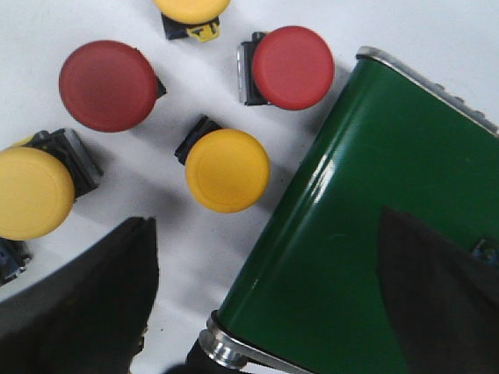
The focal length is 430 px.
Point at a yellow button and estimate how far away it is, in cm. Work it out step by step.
Pixel: (29, 185)
Endpoints: (29, 147), (29, 238)
Apparent size = 238 - 147 = 91 px
Real size ≈ 3.7 cm
Distance = focal length × real size / apparent size = 430 × 3.7 / 91 = 17.5 cm
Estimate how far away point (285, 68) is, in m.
0.194
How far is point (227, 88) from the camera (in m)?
0.263
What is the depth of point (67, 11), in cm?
24.1
